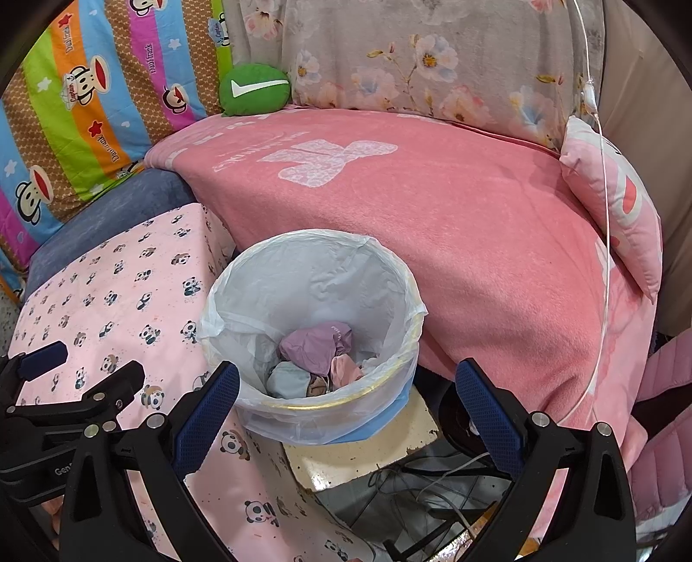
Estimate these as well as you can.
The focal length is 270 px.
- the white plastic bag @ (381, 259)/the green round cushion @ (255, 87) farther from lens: The green round cushion
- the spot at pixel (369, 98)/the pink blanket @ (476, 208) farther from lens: The spot at pixel (369, 98)
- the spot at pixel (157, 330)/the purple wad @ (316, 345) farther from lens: The purple wad @ (316, 345)
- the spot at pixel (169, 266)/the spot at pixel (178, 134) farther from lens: The spot at pixel (178, 134)
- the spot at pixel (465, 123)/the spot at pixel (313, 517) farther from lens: The spot at pixel (465, 123)
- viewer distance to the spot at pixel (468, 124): 70 cm
